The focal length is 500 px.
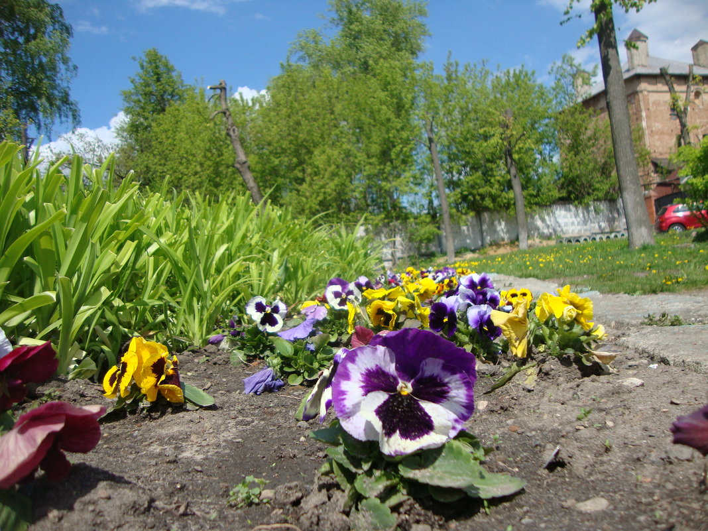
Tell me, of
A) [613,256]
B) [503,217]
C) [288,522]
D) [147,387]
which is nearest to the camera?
[288,522]

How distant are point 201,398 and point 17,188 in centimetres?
95

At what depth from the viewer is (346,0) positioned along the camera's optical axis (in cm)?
3334

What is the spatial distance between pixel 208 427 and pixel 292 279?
194 centimetres

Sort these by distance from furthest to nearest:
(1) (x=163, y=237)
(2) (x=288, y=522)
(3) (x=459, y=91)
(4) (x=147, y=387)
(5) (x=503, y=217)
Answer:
1. (5) (x=503, y=217)
2. (3) (x=459, y=91)
3. (1) (x=163, y=237)
4. (4) (x=147, y=387)
5. (2) (x=288, y=522)

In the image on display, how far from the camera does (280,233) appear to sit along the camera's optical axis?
425cm

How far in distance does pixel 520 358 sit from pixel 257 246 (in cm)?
212

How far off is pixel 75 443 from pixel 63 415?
0.09 meters

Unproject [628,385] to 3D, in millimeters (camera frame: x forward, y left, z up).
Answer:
(1775, -974, -425)

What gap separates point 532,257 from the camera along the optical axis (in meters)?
11.1

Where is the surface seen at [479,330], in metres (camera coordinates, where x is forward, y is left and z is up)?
(2.25, -0.56, -0.29)

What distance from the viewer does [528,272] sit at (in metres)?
7.61

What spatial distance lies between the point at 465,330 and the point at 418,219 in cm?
2073

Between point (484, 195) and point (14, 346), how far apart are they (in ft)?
85.8

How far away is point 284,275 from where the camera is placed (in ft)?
11.2

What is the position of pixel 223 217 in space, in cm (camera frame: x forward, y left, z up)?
(359, 94, 35)

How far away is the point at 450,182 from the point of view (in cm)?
2653

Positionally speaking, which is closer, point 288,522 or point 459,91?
point 288,522

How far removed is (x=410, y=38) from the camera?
3294 cm

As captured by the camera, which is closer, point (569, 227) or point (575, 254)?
point (575, 254)

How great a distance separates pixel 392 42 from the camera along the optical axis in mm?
32969

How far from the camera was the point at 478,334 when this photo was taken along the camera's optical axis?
2.28 m

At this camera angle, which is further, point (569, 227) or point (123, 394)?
point (569, 227)
